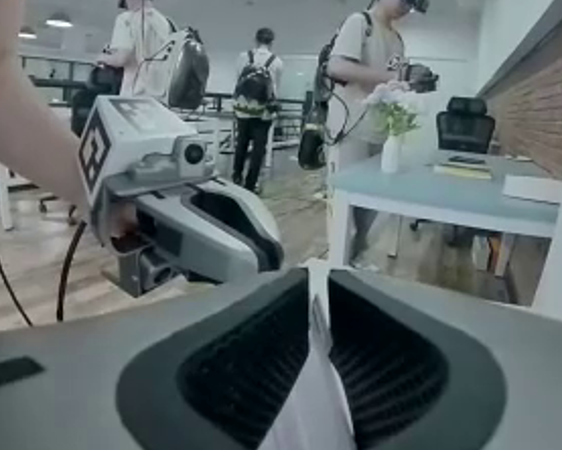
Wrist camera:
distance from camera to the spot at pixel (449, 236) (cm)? ~225.6cm
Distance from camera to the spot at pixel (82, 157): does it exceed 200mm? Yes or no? yes
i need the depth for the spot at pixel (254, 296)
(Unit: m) ~0.102m
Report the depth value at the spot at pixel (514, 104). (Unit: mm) ~1707mm
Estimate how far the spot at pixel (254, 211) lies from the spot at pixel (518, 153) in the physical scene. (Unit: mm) ~2090mm
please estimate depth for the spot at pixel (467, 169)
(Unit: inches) ~38.3in
